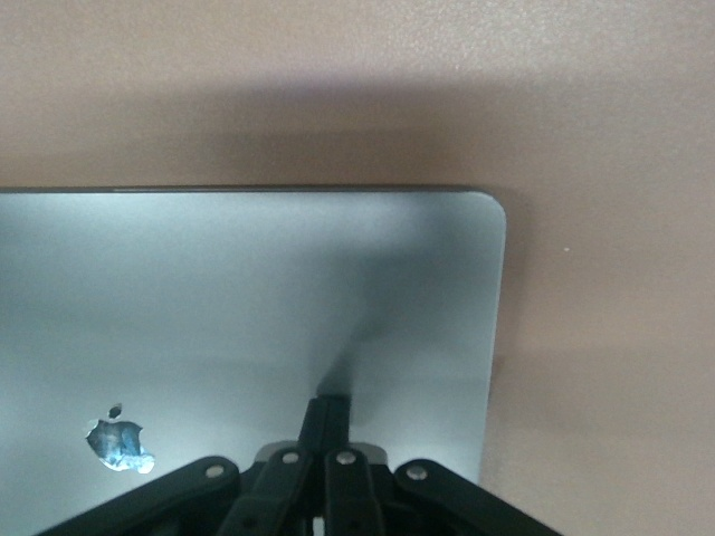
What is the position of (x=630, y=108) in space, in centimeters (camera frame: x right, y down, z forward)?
(7.4, -4.4, 11.8)

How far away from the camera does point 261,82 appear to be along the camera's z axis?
12.7 cm

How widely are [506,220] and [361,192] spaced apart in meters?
0.046

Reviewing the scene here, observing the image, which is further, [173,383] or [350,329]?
[173,383]

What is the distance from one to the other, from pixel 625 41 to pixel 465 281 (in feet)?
0.251

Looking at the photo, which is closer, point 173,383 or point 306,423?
point 306,423

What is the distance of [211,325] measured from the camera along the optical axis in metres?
0.154

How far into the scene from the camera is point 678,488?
0.167m

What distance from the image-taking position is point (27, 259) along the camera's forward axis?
152 millimetres

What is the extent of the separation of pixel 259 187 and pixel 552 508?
174mm

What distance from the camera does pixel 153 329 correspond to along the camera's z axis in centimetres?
15.9

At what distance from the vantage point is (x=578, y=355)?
14.9 centimetres

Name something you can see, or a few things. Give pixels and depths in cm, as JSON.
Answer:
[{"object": "lid", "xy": [247, 290], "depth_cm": 14.6}]

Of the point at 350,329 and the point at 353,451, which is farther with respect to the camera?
the point at 350,329

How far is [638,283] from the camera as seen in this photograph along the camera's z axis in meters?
0.136

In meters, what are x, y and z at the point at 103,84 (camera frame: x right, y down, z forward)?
(-0.080, -0.058, 0.134)

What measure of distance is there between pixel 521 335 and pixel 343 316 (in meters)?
0.062

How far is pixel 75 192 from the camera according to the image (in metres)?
0.142
